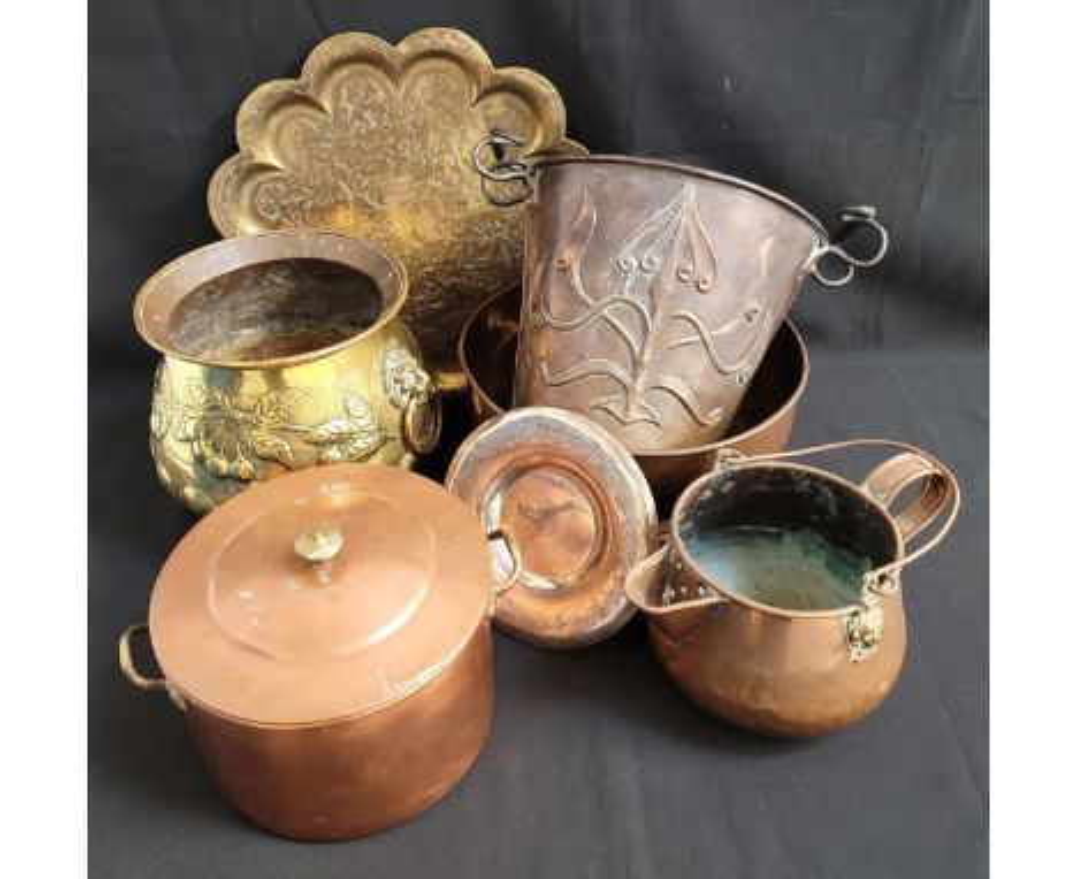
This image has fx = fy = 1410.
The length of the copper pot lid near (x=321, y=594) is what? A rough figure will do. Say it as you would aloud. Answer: twenty-two centimetres
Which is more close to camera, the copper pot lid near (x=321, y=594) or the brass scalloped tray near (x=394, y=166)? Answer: the copper pot lid
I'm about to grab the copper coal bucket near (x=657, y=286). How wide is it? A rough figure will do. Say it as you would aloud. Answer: twenty-five centimetres
